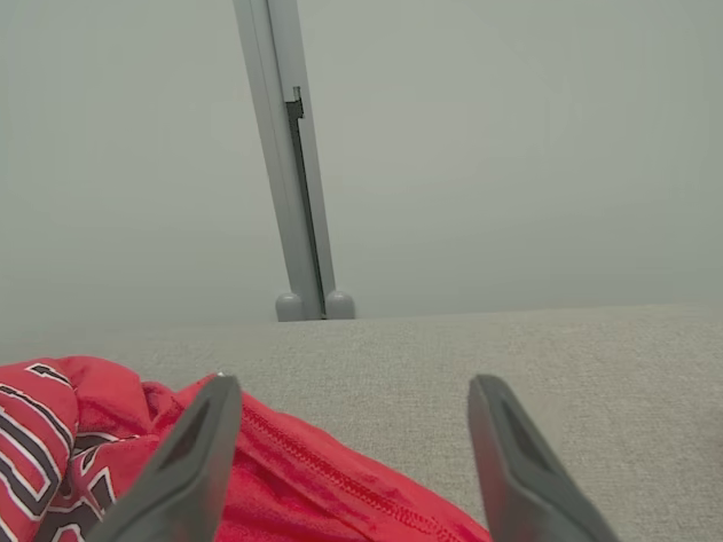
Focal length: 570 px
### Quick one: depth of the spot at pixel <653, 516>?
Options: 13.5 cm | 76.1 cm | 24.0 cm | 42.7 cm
24.0 cm

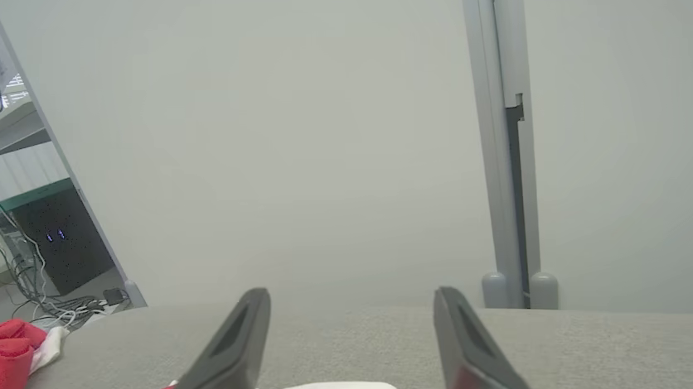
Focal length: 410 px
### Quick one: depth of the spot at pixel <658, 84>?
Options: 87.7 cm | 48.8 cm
48.8 cm

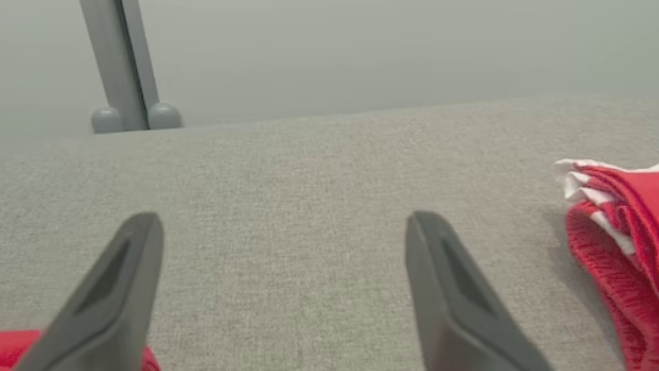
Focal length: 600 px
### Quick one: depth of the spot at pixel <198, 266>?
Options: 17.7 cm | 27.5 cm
27.5 cm

